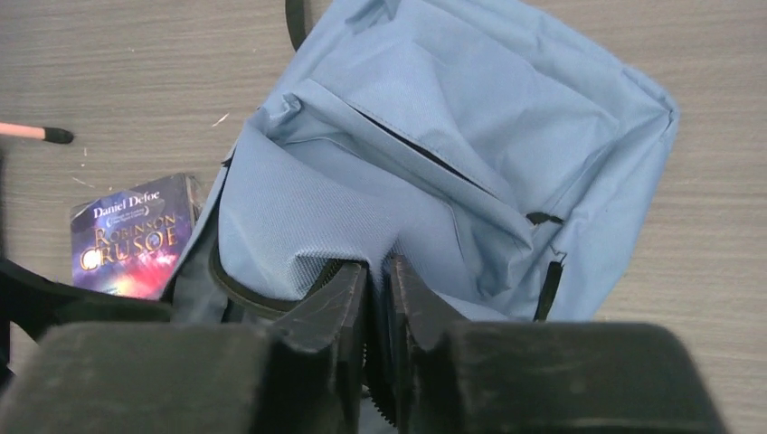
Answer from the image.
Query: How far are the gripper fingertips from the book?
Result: Around 0.396 metres.
